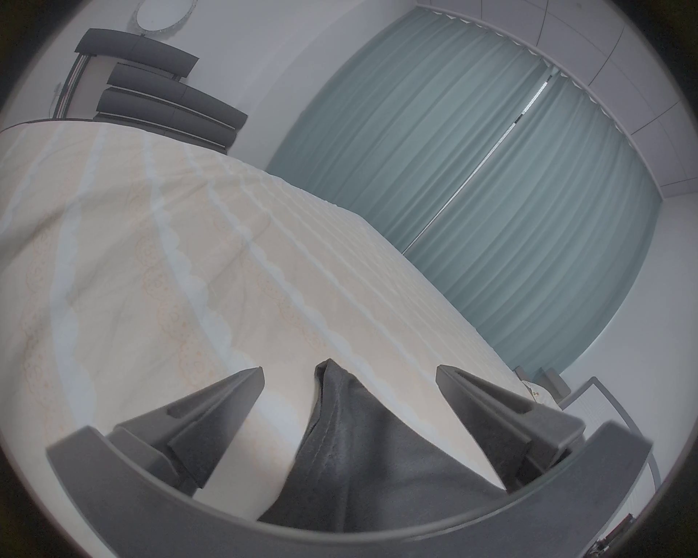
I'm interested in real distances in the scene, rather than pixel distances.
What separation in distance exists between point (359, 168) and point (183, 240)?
1.527m

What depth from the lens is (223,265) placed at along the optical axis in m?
0.130

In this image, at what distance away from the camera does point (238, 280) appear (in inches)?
5.17

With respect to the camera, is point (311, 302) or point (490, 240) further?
point (490, 240)

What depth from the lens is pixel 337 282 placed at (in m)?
0.241

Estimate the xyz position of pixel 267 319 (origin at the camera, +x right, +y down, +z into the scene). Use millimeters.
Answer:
(-56, 28, 125)

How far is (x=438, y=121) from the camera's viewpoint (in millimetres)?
1057

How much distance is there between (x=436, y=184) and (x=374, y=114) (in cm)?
78.6

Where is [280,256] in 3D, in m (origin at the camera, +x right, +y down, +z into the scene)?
(-0.072, -0.025, 0.196)

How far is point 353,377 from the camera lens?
125 mm

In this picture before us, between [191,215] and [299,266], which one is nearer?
[191,215]

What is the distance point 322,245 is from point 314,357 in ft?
0.698

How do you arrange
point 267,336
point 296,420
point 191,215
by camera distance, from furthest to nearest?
point 191,215, point 267,336, point 296,420

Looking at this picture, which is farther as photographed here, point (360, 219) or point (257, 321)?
point (360, 219)

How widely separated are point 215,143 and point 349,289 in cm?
178.4

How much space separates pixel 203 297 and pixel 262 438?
8.7cm

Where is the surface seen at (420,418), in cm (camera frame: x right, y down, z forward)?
(6.6, 12.6, 14.1)

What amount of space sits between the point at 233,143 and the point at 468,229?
2.021m

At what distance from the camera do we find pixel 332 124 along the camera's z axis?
1.372m

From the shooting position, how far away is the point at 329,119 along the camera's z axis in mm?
1368

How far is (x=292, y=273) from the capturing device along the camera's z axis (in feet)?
0.616

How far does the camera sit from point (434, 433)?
134 millimetres

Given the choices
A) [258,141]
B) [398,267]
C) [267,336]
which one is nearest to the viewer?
[267,336]
